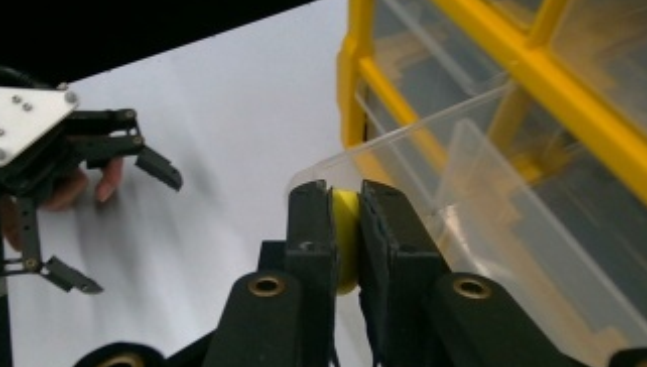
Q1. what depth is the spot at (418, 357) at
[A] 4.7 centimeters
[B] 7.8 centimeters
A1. [B]

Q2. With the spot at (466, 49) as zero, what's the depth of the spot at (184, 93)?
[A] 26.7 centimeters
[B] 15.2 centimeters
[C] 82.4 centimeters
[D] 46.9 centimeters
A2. [A]

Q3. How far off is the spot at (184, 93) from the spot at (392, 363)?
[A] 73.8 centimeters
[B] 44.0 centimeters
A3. [B]

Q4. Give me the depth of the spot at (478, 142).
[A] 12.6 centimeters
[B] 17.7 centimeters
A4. [B]

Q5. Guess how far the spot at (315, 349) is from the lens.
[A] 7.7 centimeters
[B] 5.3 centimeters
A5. [A]

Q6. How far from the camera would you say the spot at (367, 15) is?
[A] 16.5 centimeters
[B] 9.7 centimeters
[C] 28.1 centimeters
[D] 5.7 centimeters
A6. [C]

